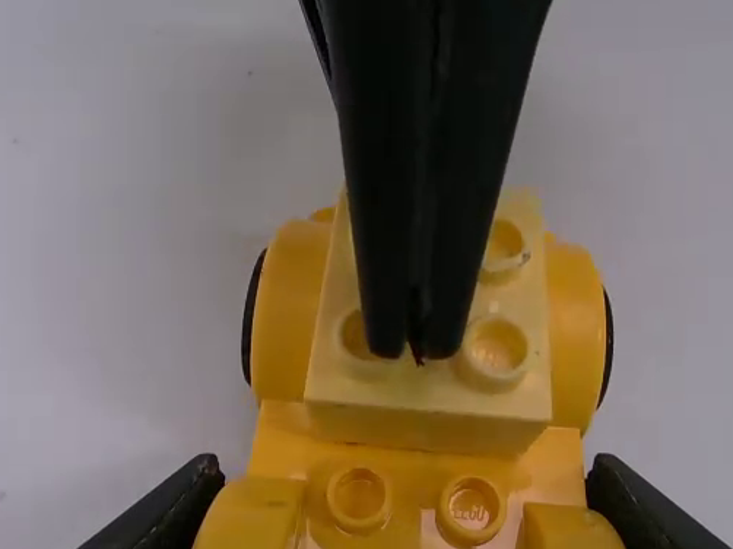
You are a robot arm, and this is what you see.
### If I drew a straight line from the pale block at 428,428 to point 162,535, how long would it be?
3.6 cm

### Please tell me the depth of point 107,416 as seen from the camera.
11.1 cm

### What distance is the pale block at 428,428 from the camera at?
7.6 cm

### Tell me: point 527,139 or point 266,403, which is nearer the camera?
point 266,403

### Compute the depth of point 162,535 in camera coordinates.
7.2 cm

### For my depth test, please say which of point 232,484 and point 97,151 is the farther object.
point 97,151

